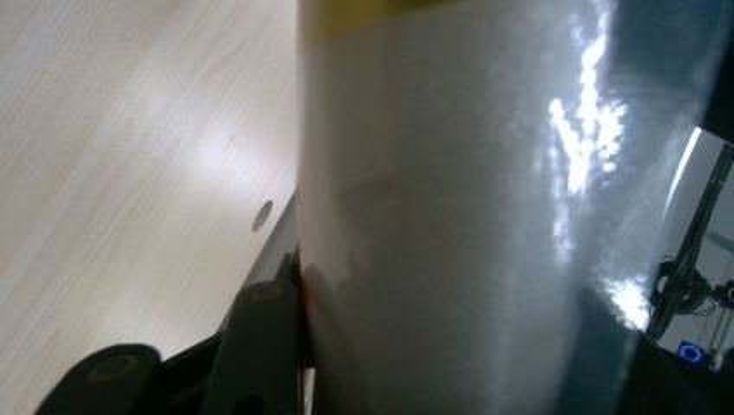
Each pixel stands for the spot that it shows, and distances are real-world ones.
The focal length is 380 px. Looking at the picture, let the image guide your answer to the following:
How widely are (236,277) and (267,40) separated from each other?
362 mm

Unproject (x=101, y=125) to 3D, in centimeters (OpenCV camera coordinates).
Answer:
(-14.1, -4.4, 19.8)

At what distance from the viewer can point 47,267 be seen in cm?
20.9

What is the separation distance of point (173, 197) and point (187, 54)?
0.380ft

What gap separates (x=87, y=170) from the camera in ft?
0.666

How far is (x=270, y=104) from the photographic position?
0.387 metres

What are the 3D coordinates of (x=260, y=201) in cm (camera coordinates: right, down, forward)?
(-14.0, -0.8, 50.0)

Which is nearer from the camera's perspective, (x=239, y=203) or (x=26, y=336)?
(x=26, y=336)

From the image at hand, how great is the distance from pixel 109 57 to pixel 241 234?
12.97 inches

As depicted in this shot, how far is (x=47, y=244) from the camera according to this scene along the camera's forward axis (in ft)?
0.662

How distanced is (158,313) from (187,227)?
0.100m

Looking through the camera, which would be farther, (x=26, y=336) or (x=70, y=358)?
(x=70, y=358)

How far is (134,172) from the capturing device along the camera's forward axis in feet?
0.783

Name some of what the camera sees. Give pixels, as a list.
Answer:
- bag (450,215)

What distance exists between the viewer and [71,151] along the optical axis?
0.617 feet

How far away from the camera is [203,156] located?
312 millimetres

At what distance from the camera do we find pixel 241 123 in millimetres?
348
